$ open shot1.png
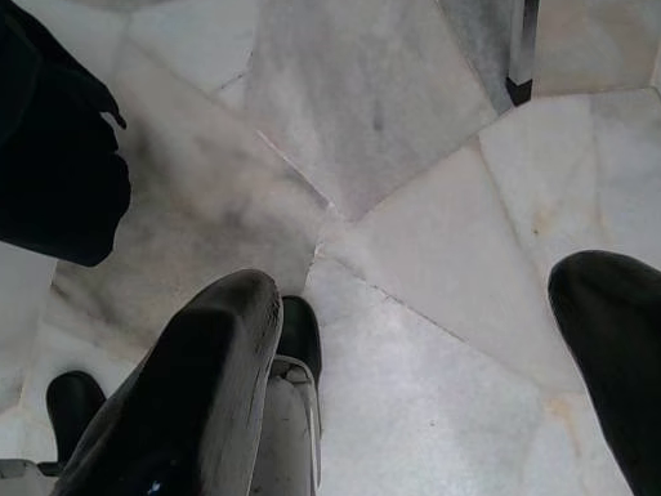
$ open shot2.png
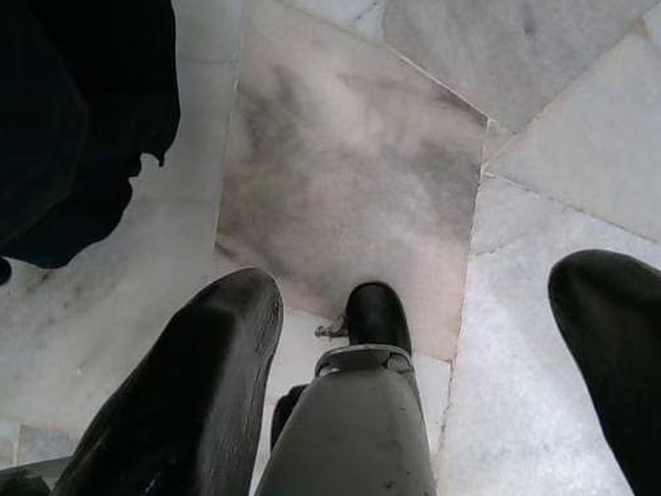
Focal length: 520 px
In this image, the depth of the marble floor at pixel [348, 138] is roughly 25.1 inches.
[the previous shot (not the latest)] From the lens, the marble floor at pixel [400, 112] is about 26.0 inches away.
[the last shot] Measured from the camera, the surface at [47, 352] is 26.8 inches away.
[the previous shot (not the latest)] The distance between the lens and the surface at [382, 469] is 25.2 inches.
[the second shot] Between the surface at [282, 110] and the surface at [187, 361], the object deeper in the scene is the surface at [282, 110].
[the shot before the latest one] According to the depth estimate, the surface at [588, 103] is 26.0 inches from the camera.
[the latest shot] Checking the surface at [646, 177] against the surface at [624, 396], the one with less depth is the surface at [624, 396].
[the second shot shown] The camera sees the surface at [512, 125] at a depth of 24.2 inches.
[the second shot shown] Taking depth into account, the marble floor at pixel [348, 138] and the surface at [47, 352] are 18.9 inches apart.
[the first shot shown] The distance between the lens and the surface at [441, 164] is 25.9 inches.
